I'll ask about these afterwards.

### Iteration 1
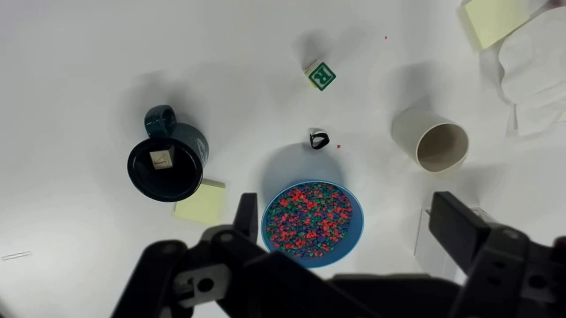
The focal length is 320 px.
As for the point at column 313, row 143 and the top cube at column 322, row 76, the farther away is the point at column 313, row 143.
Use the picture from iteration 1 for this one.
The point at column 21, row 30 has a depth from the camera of 0.470 meters.

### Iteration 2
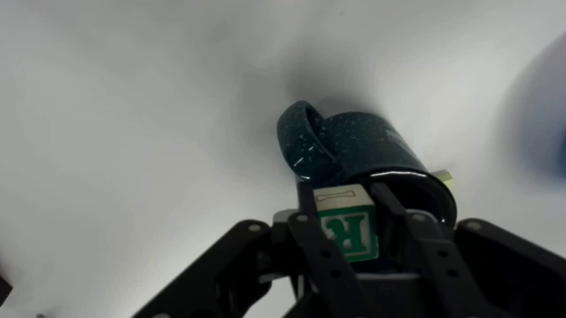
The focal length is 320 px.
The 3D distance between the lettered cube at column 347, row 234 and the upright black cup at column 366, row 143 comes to 0.078 meters.
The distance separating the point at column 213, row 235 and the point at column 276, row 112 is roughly 0.157 meters.

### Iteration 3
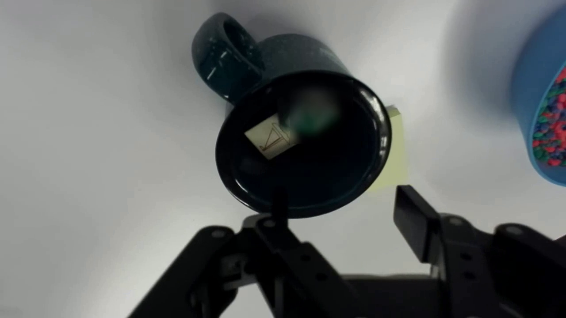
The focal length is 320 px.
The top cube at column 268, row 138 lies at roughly 0.236 meters from the camera.
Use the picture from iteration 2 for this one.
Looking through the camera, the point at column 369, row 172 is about 0.187 meters away.
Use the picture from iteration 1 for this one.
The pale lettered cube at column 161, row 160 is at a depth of 0.510 meters.
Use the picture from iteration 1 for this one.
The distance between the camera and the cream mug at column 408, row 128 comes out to 0.510 meters.
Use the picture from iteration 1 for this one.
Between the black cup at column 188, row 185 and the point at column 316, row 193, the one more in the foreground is the black cup at column 188, row 185.
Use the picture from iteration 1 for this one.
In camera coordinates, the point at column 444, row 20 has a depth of 0.495 meters.
